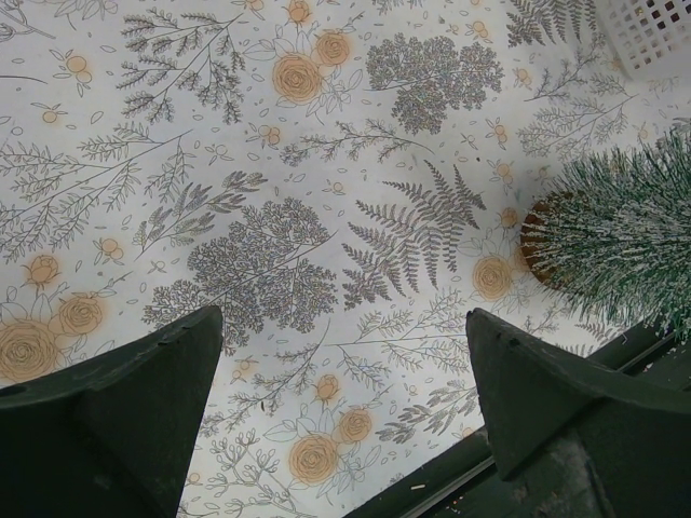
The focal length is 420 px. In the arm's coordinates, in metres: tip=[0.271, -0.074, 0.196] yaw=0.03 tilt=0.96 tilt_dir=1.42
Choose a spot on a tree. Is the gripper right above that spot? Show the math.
Tree: pixel (612, 232)
Spot straight below the gripper: (285, 303)
Offset right in the picture ≈ 0.201 m
Offset up in the picture ≈ 0.049 m
Picture right, in the arm's axes = (cos(yaw), sin(yaw)) = (cos(0.03), sin(0.03)) = (1.000, 0.030)
Picture up, in the arm's axes = (-sin(yaw), cos(yaw)) = (-0.030, 1.000)
Move = offset right · picture right + offset up · picture up = 0.201 · (1.000, 0.030) + 0.049 · (-0.030, 1.000) = (0.200, 0.055) m
Goal = tip + move = (0.271, -0.074) + (0.200, 0.055) = (0.471, -0.019) m
Distance to move = √(0.200² + 0.055²) = 0.207 m
Lined up (within 0.02 m)? 0.207 ≥ 0.02, so no
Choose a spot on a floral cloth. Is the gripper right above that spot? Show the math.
Floral cloth: pixel (322, 169)
Spot straight below the gripper: (285, 303)
Offset right in the picture ≈ 0.027 m
Offset up in the picture ≈ 0.107 m
Picture right, in the arm's axes = (cos(yaw), sin(yaw)) = (cos(0.03), sin(0.03)) = (1.000, 0.030)
Picture up, in the arm's axes = (-sin(yaw), cos(yaw)) = (-0.030, 1.000)
Move = offset right · picture right + offset up · picture up = 0.027 · (1.000, 0.030) + 0.107 · (-0.030, 1.000) = (0.024, 0.108) m
Goal = tip + move = (0.271, -0.074) + (0.024, 0.108) = (0.295, 0.034) m
Distance to move = √(0.024² + 0.108²) = 0.111 m
Lined up (within 0.02 m)? 0.111 ≥ 0.02, so no
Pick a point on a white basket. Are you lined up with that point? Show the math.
White basket: pixel (649, 31)
Spot straight below the gripper: (285, 303)
Offset right in the picture ≈ 0.313 m
Offset up in the picture ≈ 0.243 m
Picture right, in the arm's axes = (cos(yaw), sin(yaw)) = (cos(0.03), sin(0.03)) = (1.000, 0.030)
Picture up, in the arm's axes = (-sin(yaw), cos(yaw)) = (-0.030, 1.000)
Move = offset right · picture right + offset up · picture up = 0.313 · (1.000, 0.030) + 0.243 · (-0.030, 1.000) = (0.306, 0.252) m
Goal = tip + move = (0.271, -0.074) + (0.306, 0.252) = (0.577, 0.178) m
Distance to move = √(0.306² + 0.252²) = 0.396 m
Lined up (within 0.02 m)? 0.396 ≥ 0.02, so no
